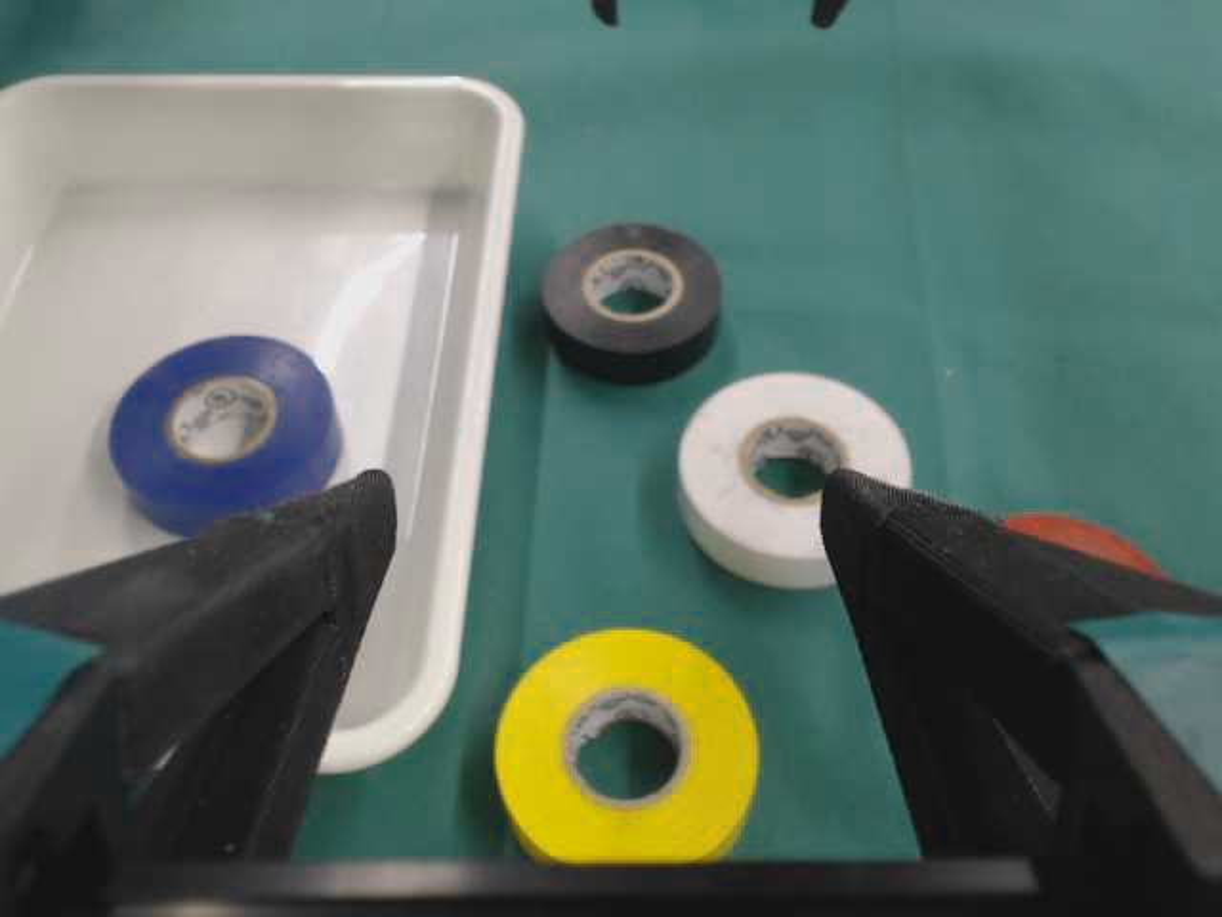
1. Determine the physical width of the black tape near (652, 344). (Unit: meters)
0.064 m
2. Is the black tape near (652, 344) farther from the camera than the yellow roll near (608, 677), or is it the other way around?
The black tape
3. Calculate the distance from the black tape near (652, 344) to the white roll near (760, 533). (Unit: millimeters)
88 mm
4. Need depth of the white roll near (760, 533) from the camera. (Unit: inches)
15.2 in
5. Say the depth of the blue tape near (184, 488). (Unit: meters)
0.394 m
